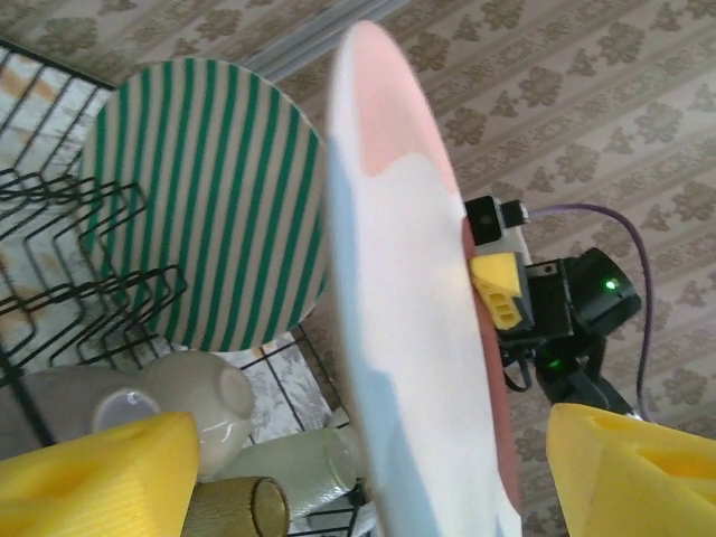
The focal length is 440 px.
Would tapping the amber cup seen at (x=235, y=512) from the right move it closer to the middle of the image?
no
If I nudge the cream cup seen at (x=207, y=397) horizontally to increase its separation from the gripper, does it move right or left?
left
